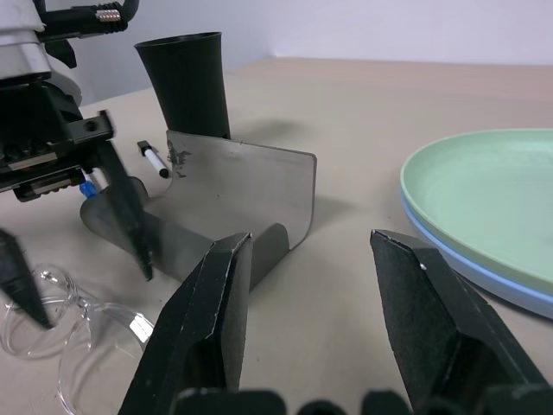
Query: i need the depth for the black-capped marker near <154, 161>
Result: 331 millimetres
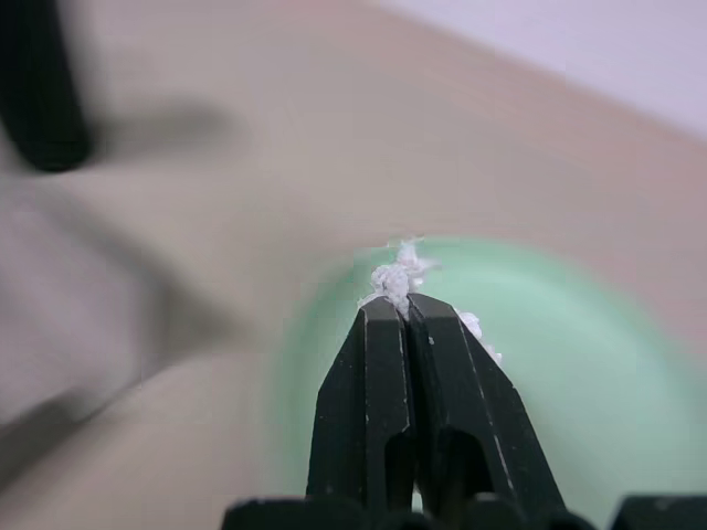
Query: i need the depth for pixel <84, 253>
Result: 217 millimetres
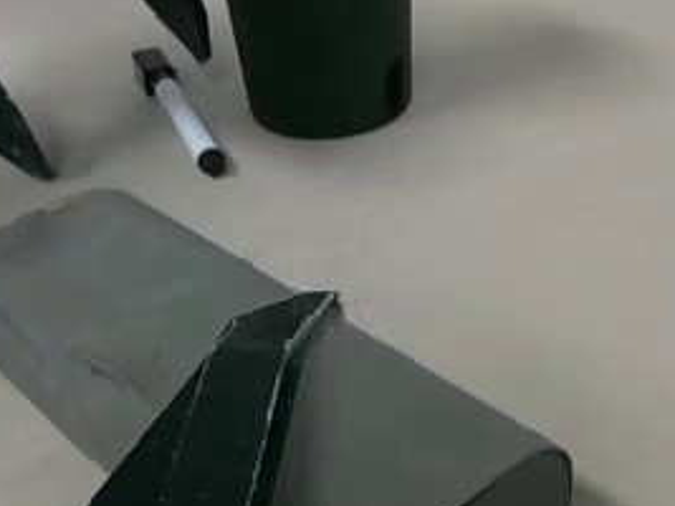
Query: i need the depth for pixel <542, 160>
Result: 306 millimetres
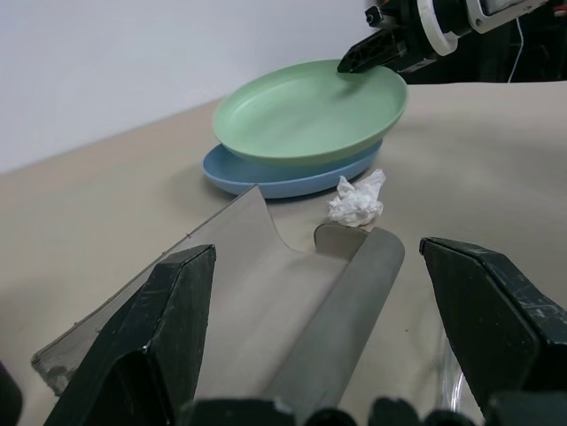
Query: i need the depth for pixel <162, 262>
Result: 82 millimetres
